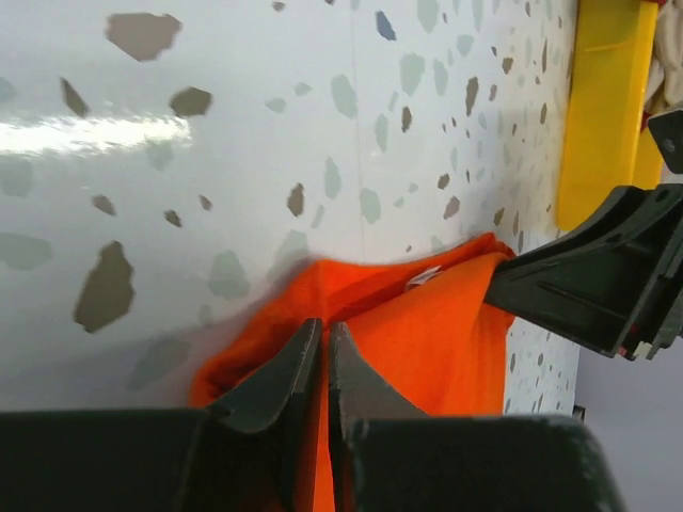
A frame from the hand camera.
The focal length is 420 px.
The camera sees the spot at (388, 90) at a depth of 0.194 m.
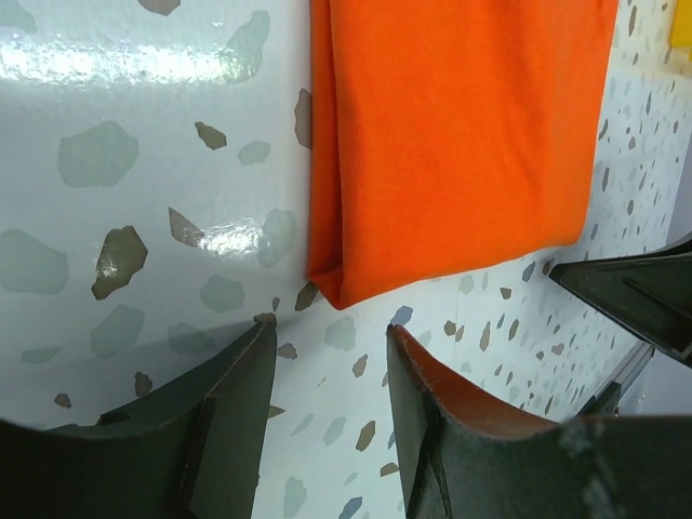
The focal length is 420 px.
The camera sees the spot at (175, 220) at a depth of 0.121 m.
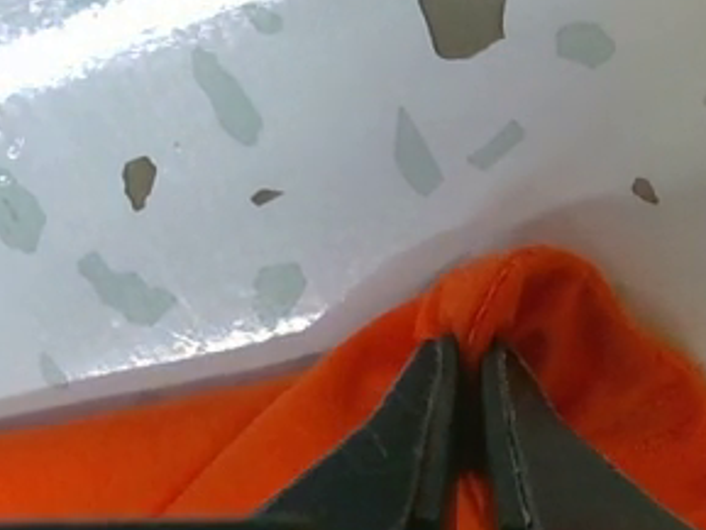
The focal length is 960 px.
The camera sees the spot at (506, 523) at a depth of 0.080 m.
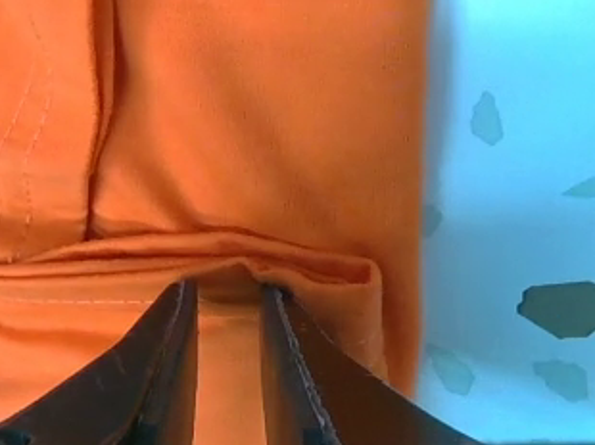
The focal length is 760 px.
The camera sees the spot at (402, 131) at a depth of 0.127 m.
